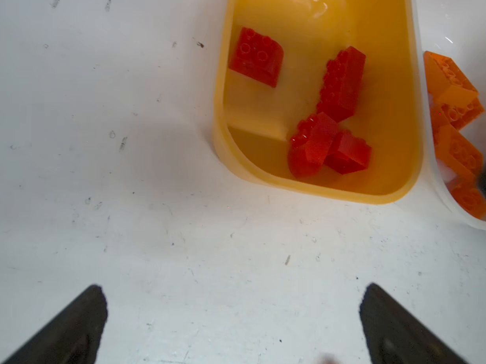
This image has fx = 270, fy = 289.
Would the NumPy slice img[:, :img.shape[1] // 2] include the orange brick at (x=457, y=151)? -> No.
Hooking the adjoining white tub at (x=470, y=25) and towing it leftward across the picture would take it which way, away from the centre or toward the centre? -> Toward the centre.
